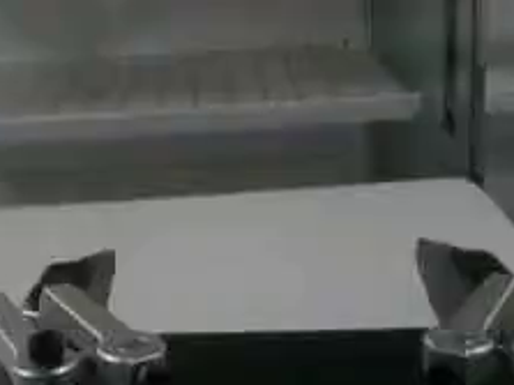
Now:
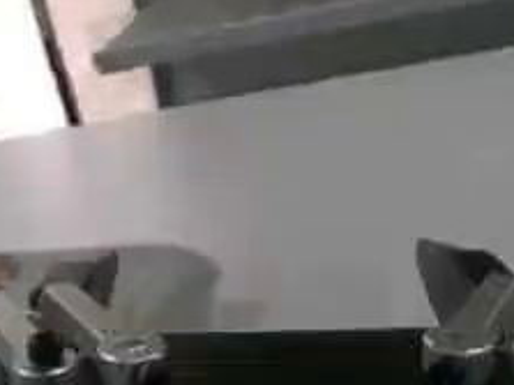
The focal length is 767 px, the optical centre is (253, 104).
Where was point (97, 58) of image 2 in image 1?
out of view
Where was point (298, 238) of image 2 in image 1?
out of view
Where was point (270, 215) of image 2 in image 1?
out of view
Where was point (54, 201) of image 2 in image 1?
out of view
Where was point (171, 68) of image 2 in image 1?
out of view
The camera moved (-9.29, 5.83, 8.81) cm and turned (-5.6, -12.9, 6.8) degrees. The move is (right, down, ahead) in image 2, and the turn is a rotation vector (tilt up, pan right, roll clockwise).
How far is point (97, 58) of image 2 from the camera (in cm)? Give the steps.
In image 1: out of view, so can't triangulate
Depth by eye ~ 123.1 cm
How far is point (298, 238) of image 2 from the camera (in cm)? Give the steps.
In image 1: out of view, so can't triangulate
Depth by eye ~ 39.9 cm
